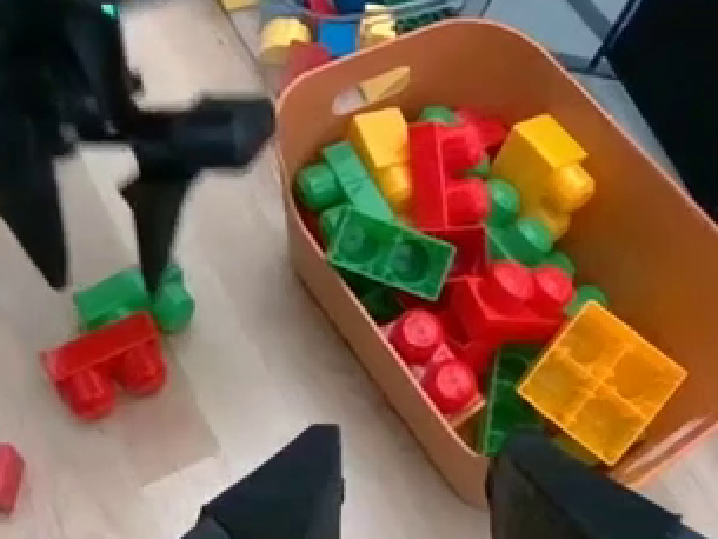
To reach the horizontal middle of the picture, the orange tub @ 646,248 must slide left.
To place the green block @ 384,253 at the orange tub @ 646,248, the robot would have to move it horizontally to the right in the image.
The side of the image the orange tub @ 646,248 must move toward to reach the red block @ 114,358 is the left.
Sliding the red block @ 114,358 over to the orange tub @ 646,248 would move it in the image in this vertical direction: up.
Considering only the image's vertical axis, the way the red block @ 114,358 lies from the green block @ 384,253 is down.
